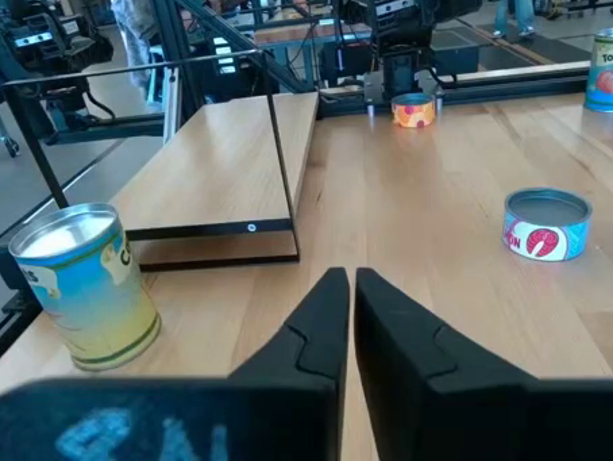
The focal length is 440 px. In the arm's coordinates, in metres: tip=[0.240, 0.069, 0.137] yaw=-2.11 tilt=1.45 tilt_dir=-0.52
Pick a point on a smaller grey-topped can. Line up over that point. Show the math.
Smaller grey-topped can: at (548, 212)
Spot straight below the gripper: below the image
Offset right in the image ≈ 0.166 m
Offset up in the image ≈ 0.233 m
Image right, in the arm's axes = (cos(yaw), sin(yaw)) = (cos(-2.11), sin(-2.11)) = (-0.513, -0.858)
Image up, in the arm's axes = (-sin(yaw), cos(yaw)) = (0.858, -0.513)
Move = offset right * image right + offset up * image up = 0.166 * (-0.513, -0.858) + 0.233 * (0.858, -0.513) = (0.115, -0.262) m
New position = tip + move = (0.240, 0.069) + (0.115, -0.262) = (0.355, -0.193) m
Distance to move = sqrt(0.115^2 + (-0.262)^2) = 0.286 m
Lined up before the move (within 0.02 m)? 0.286 >= 0.02, so no
